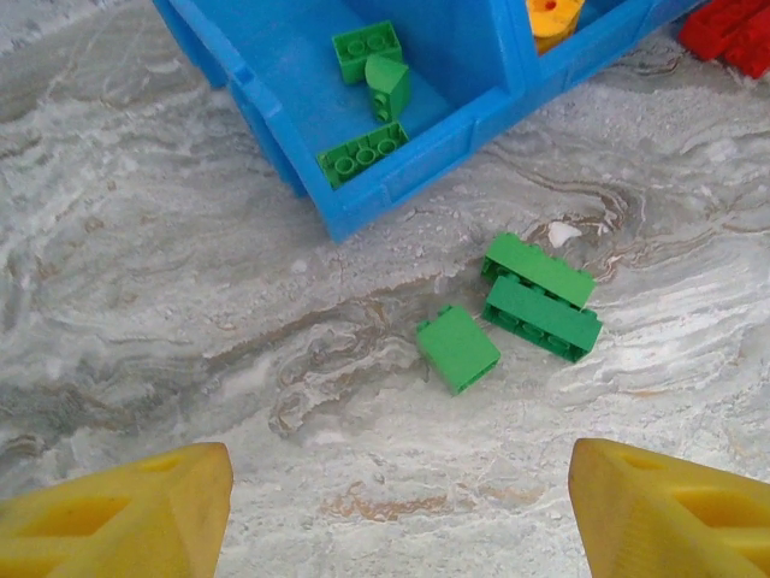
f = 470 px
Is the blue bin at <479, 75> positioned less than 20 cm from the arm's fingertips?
No.
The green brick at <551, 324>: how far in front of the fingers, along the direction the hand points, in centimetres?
About 16.3 cm, forward only.
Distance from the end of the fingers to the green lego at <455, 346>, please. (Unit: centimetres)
Looks like 17.5 cm.
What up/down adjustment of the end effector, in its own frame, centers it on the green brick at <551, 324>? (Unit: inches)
It's 2.4 in down.
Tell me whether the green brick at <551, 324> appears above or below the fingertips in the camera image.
In the camera image, the green brick at <551, 324> is above the fingertips.
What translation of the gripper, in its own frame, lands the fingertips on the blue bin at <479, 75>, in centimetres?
Move the gripper 5.3 cm right, 6.6 cm up and 26.8 cm forward.
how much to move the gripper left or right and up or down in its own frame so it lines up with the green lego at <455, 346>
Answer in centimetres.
It's 3.3 cm right and 7.1 cm down.
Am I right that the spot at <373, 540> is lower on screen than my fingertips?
Yes.
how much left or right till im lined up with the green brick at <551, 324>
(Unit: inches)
Close to 3.4 in right.
